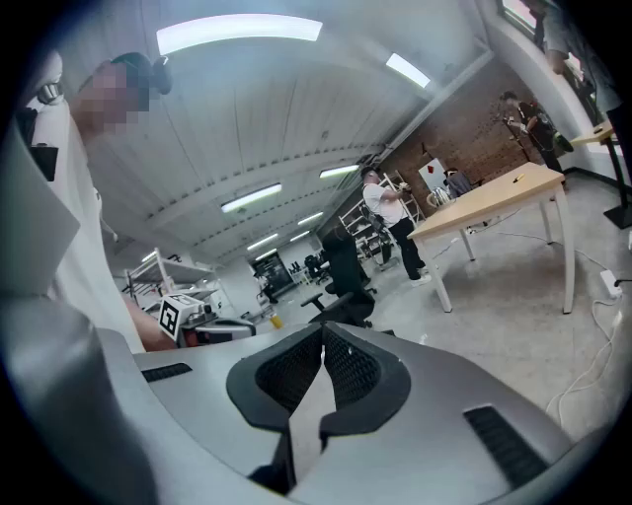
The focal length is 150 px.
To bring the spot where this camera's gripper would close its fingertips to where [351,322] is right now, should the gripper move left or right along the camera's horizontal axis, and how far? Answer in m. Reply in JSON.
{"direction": "right", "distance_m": 0.204}

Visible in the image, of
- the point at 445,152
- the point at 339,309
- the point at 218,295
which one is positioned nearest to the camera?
the point at 339,309

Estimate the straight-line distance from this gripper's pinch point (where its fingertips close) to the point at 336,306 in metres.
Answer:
0.86

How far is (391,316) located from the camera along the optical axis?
141.7 cm

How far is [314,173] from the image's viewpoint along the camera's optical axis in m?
3.39

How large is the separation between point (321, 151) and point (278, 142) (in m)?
1.05

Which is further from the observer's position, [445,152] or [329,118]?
[445,152]

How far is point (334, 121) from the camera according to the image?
208.1 cm

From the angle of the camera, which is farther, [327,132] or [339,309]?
[327,132]

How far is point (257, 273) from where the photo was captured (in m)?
4.50

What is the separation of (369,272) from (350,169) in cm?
252.9

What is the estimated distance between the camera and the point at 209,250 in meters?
3.91

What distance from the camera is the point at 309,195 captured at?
4.43m

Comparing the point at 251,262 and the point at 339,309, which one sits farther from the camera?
the point at 251,262

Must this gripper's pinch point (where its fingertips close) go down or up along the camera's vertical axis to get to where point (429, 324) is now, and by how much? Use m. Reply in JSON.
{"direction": "down", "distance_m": 0.535}

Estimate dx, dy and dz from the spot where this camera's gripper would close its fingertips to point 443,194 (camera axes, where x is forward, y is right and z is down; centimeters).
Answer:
(98.0, 110.5, -57.6)

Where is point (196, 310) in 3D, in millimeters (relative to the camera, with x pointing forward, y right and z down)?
(220, -236, 108)

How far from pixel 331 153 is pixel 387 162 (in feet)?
6.11

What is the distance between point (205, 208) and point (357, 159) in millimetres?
3850

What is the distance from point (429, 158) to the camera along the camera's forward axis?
258.2 cm

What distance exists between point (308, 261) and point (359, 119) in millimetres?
3865

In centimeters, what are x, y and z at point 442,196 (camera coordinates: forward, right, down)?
(109.5, 109.0, -50.5)

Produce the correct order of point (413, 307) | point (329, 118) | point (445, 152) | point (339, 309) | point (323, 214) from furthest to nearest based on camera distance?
point (323, 214)
point (445, 152)
point (329, 118)
point (413, 307)
point (339, 309)

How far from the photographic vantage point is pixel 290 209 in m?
4.63

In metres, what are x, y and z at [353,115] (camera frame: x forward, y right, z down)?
(2.082, 0.540, -2.431)

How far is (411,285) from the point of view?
1.76 m

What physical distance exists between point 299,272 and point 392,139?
181.68 inches
